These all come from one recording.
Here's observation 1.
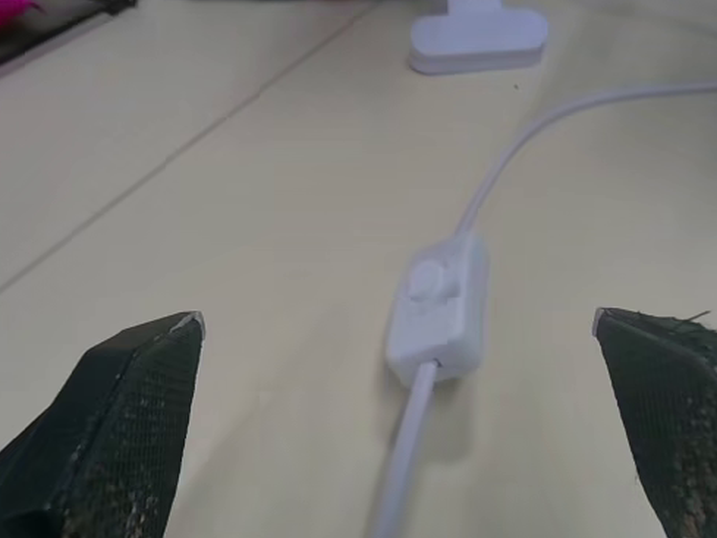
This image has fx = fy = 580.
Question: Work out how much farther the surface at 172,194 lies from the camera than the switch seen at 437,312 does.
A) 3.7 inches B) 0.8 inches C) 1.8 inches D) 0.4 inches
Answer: A

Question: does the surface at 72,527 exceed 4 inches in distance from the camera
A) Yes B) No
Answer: B

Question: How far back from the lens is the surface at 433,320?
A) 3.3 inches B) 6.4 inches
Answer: B

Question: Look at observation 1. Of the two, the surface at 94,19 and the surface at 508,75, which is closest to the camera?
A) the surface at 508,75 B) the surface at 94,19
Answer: A

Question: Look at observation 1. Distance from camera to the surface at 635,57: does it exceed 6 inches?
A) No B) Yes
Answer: B

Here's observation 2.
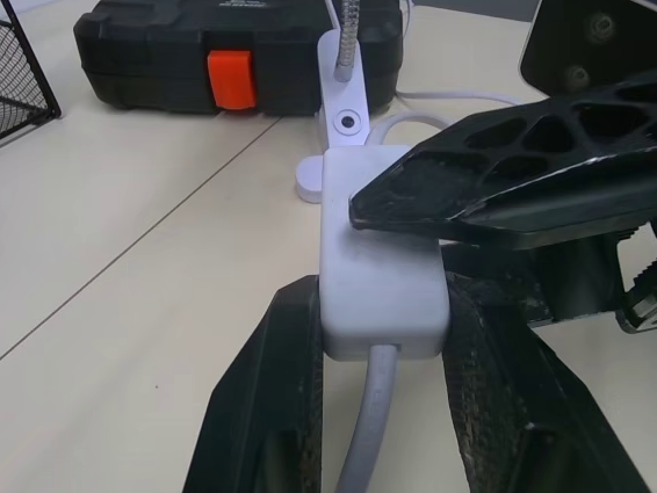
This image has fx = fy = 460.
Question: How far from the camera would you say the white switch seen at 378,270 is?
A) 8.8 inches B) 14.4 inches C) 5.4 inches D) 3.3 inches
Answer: D

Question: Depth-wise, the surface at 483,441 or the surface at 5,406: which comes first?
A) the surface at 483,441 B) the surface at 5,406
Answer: A

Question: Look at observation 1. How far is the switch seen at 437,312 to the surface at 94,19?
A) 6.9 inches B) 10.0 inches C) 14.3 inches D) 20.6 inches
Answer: C

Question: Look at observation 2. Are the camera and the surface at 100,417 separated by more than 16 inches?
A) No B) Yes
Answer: A

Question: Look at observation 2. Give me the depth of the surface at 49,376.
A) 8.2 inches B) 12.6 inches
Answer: A

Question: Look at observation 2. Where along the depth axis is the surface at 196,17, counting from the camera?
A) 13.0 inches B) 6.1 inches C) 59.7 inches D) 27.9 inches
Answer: A

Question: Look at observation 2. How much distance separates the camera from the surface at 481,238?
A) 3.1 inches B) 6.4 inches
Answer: A

